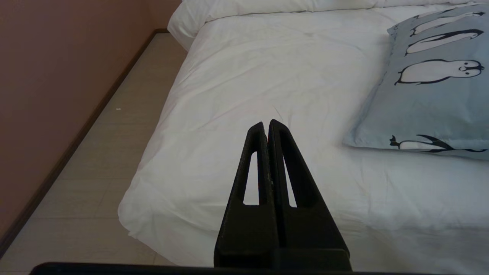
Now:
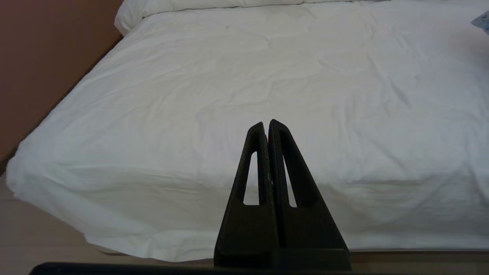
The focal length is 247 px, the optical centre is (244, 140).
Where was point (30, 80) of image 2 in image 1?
[72, 87]
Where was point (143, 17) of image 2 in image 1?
[205, 22]
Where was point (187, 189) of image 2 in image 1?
[347, 230]
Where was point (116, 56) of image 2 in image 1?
[203, 66]
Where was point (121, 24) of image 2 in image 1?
[178, 29]
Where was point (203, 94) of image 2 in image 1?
[330, 113]
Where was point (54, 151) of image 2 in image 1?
[186, 185]
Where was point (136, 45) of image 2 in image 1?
[219, 54]
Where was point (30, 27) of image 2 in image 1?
[72, 31]
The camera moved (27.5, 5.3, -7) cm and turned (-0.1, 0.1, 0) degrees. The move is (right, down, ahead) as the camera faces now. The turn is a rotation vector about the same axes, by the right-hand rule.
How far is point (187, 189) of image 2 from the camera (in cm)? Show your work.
In image 1: (347, 230)
Lens distortion: small
With the camera's turn undone = (347, 230) rotated by (0.1, -0.1, 0) degrees = (346, 229)
Parallax in x = 346 - 187 = 159 px
Pixels from centre = 346 - 244 = 102 px
Depth = (focal length × move right - pixels from centre × move ahead) / parallax = (247 × 27.5 - 102 × (-7)) / 159 = (6792.5 - (-714)) / 159 = 7506.5 / 159 = 47.2 cm
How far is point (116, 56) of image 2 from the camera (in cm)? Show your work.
In image 1: (203, 66)
Lens distortion: small
With the camera's turn undone = (203, 66) rotated by (0.1, -0.1, 0) degrees = (203, 66)
Parallax in x = 203 - 116 = 87 px
Pixels from centre = 203 - 244 = -41 px
Depth = (focal length × move right - pixels from centre × move ahead) / parallax = (247 × 27.5 - (-41) × (-7)) / 87 = (6792.5 - 287) / 87 = 6505.5 / 87 = 74.8 cm
